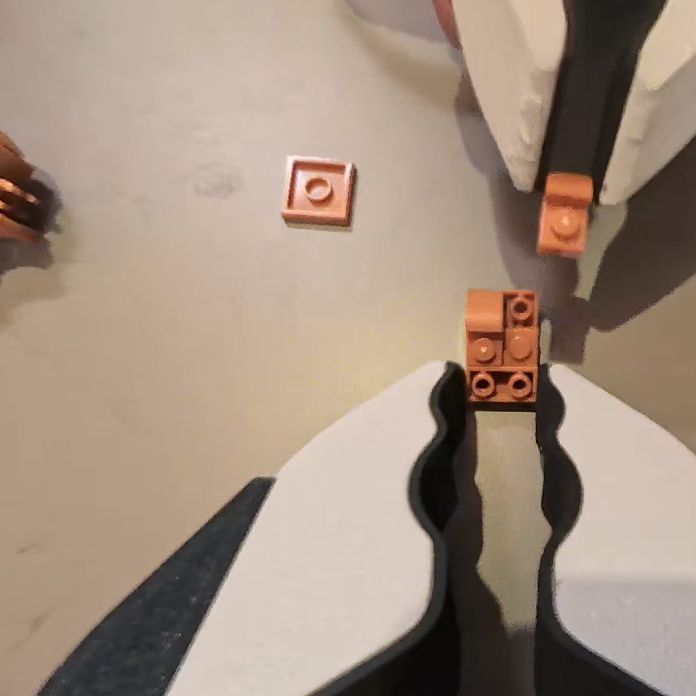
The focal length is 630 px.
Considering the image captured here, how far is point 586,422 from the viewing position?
99 millimetres

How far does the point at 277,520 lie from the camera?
8.8 cm

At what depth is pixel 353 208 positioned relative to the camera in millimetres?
164

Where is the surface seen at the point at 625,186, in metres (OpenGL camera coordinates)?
(0.048, 0.027, -0.103)

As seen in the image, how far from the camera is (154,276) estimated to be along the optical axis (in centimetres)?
16.8

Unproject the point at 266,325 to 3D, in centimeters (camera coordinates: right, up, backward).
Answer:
(-1.7, 0.4, -15.9)

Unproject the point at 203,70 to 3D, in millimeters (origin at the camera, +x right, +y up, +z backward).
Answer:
(-33, 69, -184)

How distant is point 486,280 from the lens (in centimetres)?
15.1

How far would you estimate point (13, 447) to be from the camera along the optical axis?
160mm

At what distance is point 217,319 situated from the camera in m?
0.16

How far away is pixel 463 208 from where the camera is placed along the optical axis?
0.519 feet

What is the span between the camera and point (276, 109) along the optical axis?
176mm
